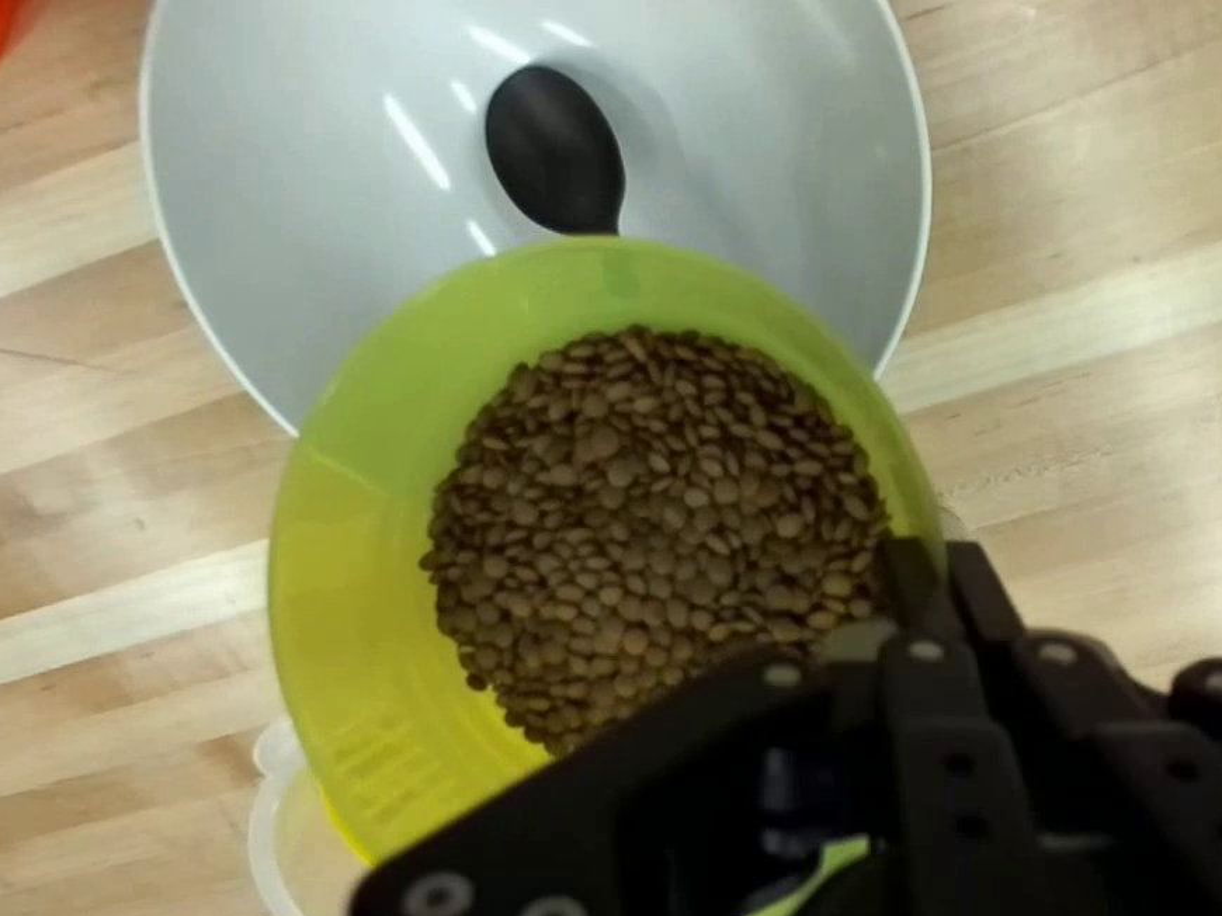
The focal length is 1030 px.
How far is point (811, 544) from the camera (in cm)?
19.8
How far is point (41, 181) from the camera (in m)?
0.30
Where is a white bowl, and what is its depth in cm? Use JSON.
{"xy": [304, 183], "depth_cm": 26.2}
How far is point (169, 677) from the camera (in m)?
0.40
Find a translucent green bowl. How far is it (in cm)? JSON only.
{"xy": [340, 562], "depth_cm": 19.8}
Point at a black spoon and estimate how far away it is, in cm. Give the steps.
Pixel: (555, 149)
Edge pixels: (499, 181), (613, 132)
Span in pixels = √((613 − 499)² + (181 − 132)²) = 124 px
True span ≈ 3.5 cm
Depth = focal length × true span / span in pixels = 1030 × 3.5 / 124 = 29.1 cm
